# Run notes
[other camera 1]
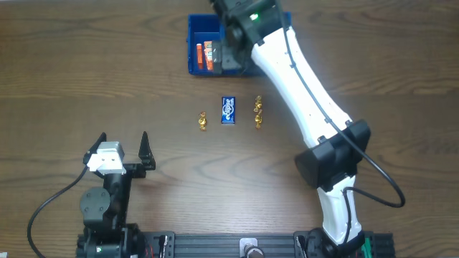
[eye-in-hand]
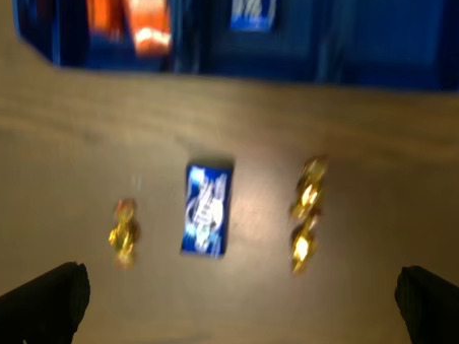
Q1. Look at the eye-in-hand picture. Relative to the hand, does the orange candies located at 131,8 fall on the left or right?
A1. Left

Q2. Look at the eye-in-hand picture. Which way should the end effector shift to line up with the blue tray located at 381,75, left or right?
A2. Right

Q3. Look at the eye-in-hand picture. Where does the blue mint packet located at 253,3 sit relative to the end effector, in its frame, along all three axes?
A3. 0.1 inches to the right, 2.5 inches up, 7.9 inches forward

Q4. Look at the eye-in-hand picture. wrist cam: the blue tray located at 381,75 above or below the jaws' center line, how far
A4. 0.5 inches up

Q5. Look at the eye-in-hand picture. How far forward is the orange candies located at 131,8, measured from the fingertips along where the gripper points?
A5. 7.5 inches

